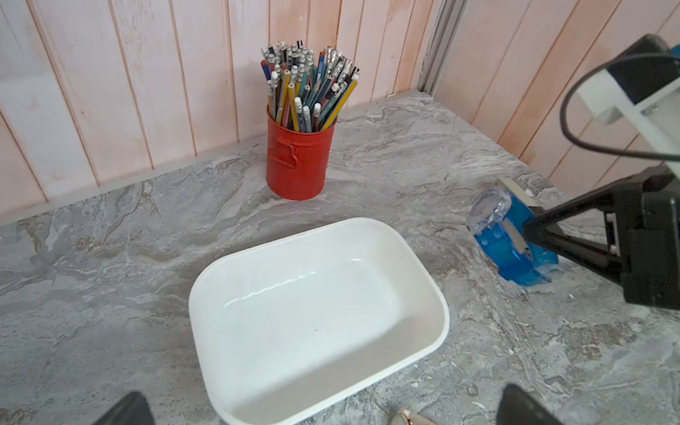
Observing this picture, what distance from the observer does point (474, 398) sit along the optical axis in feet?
1.24

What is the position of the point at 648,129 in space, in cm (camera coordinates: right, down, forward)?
(18.9, -4.8, 22.4)

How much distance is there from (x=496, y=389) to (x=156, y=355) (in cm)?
35.6

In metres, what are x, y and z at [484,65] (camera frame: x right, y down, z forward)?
(0.293, -0.281, 0.728)

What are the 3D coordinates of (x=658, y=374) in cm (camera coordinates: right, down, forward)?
(37.5, 17.8, 43.7)

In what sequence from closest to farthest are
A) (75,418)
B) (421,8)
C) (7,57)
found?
(75,418) → (7,57) → (421,8)

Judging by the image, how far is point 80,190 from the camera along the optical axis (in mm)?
475

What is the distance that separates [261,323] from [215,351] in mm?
56

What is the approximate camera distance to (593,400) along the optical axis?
0.40 m

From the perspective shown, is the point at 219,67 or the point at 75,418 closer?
the point at 75,418

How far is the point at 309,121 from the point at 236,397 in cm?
28.3

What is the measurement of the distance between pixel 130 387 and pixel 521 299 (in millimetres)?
457

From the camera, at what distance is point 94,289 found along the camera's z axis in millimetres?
378

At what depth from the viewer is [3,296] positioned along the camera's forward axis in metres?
0.36

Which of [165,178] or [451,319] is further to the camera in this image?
[165,178]

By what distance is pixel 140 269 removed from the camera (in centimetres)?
40.2

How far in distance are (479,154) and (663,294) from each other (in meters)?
0.47

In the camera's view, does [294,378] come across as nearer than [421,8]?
Yes

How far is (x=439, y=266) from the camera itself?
1.577 ft

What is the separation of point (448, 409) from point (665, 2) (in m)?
0.60

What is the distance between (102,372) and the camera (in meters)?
0.33

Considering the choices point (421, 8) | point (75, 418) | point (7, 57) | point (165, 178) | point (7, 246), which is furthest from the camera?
point (421, 8)

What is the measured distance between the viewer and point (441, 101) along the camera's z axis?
0.83m
